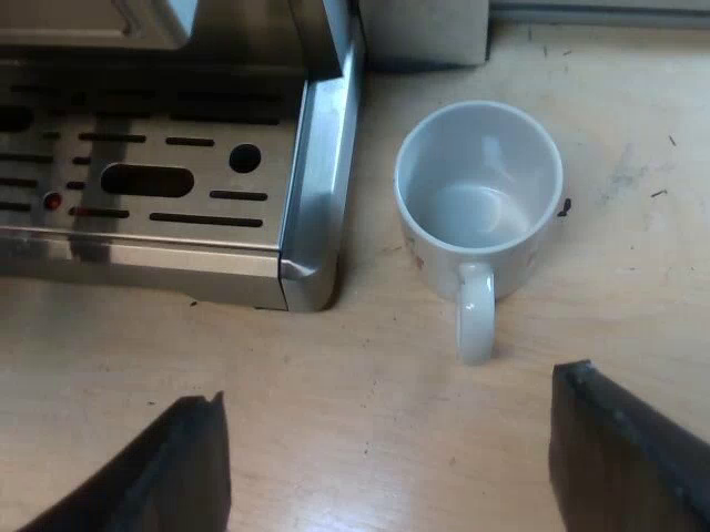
camera-to-point (612, 436) distance: 9.1 cm
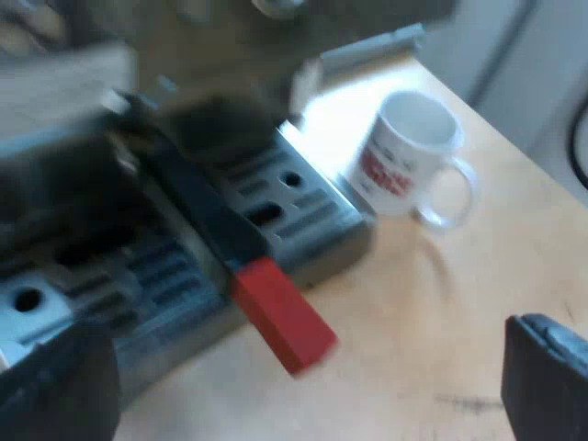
camera-to-point (424, 78) distance: 67.1 cm
